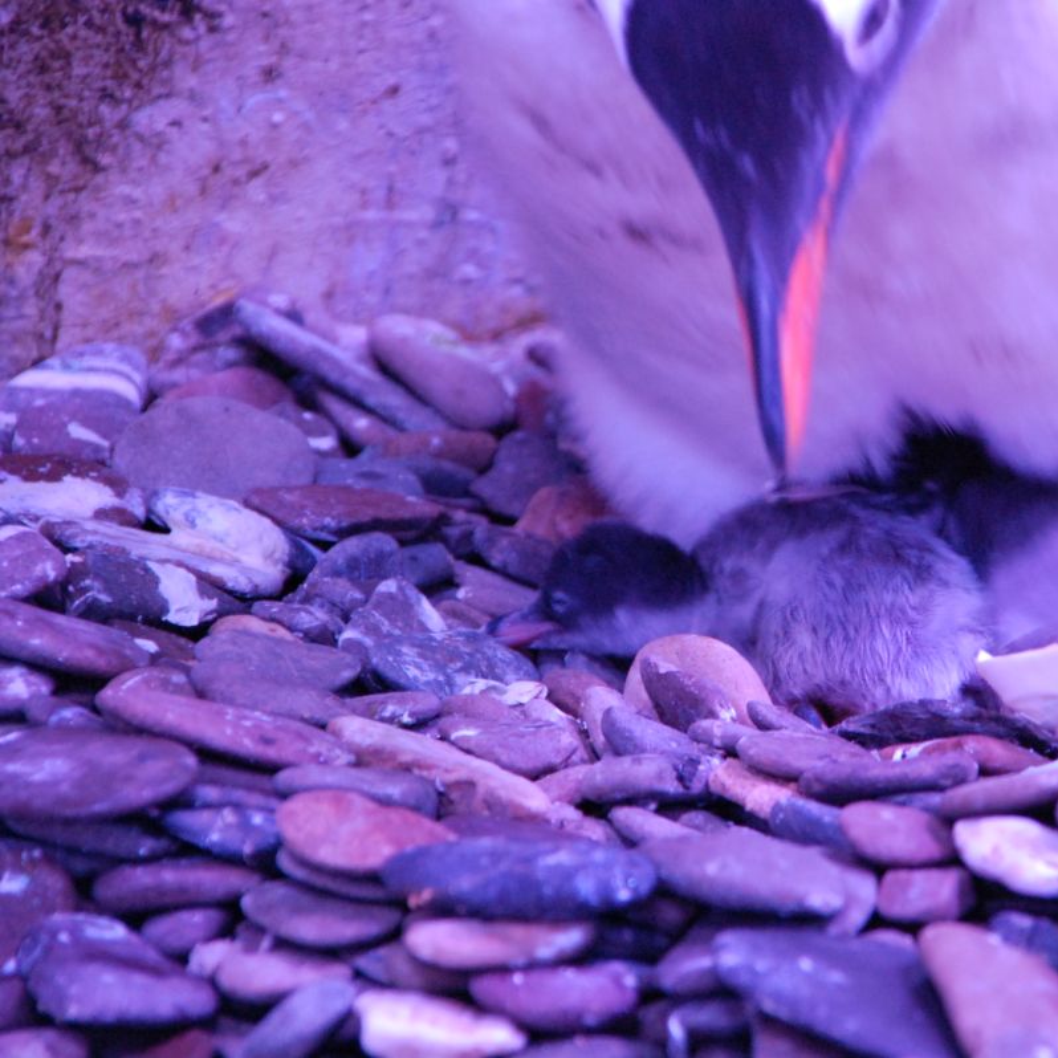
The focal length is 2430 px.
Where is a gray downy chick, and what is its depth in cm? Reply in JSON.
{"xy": [786, 599], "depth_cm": 66.0}
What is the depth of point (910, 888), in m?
0.47
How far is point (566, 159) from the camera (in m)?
0.61
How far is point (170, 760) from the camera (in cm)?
49.5
